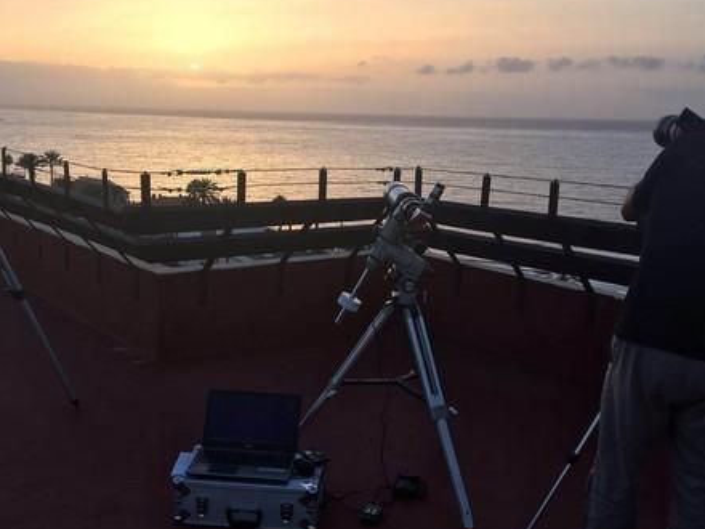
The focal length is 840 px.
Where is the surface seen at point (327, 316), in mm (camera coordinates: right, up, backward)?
(-201, -419, -6758)

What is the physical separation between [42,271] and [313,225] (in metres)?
2.81

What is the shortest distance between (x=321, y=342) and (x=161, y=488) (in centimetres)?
282

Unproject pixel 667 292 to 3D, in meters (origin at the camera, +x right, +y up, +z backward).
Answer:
(1.00, -0.09, -2.79)

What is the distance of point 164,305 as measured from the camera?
231 inches

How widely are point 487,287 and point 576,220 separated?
3.36 ft

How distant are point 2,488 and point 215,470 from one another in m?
1.07

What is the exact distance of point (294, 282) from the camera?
6512 millimetres

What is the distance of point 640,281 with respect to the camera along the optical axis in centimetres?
289

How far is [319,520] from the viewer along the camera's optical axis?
3.73 m

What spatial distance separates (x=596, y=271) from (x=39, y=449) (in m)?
3.58

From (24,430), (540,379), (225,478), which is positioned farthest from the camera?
(540,379)

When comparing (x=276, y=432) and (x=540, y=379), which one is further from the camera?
(x=540, y=379)

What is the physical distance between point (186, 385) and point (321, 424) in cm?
106

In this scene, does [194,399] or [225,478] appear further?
[194,399]

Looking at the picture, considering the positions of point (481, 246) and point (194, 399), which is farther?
point (481, 246)

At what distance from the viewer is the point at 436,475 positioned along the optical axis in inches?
170

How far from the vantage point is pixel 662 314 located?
9.16 feet

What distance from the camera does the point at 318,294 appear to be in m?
6.67

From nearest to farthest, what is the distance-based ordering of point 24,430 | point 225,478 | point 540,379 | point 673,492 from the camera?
point 673,492
point 225,478
point 24,430
point 540,379

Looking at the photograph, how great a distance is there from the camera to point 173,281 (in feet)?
19.3

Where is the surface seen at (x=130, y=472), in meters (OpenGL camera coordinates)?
(-1.11, -1.04, -4.11)

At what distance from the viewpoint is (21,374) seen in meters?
5.55
